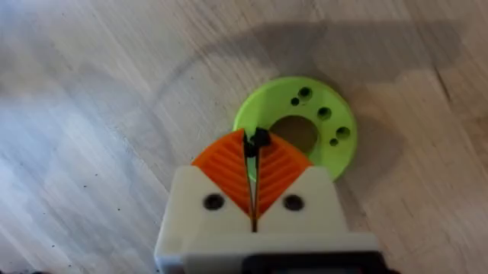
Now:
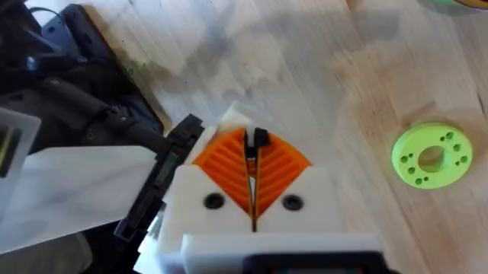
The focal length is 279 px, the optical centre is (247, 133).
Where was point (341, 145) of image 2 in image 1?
hidden
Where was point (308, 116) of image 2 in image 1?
[164, 107]
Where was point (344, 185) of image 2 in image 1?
hidden
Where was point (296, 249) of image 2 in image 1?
on the gripper
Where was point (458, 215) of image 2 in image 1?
[429, 258]
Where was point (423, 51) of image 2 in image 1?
out of view
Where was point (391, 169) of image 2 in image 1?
hidden
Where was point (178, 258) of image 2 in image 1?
on the gripper
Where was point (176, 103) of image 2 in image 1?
out of view
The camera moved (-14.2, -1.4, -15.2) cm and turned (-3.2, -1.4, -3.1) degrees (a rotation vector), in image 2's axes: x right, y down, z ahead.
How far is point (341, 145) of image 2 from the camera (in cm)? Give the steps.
Match in image 1: hidden, so can't triangulate
Depth by eye: about 38.2 cm
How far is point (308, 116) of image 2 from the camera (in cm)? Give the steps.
Match in image 1: (164, 107)
Lens distortion: small
Corrected for the turn = (164, 107) rotated by (3.2, 1.4, 3.1) degrees = (173, 87)
Shift in x = 173 - 308 = -135 px
Pixels from centre = 173 - 247 = -74 px
Depth = (focal length * move right - pixels from centre * move ahead) / shift = (279 * (-14.2) - (-74) * (-15.2)) / (-135) = (-3961.8 - 1124.8) / (-135) = -5086.6 / (-135) = 37.7 cm
